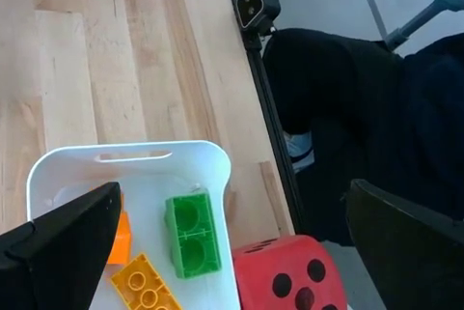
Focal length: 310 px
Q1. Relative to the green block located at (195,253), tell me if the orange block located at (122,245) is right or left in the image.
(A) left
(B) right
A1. A

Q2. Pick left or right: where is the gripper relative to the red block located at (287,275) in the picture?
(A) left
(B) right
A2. A

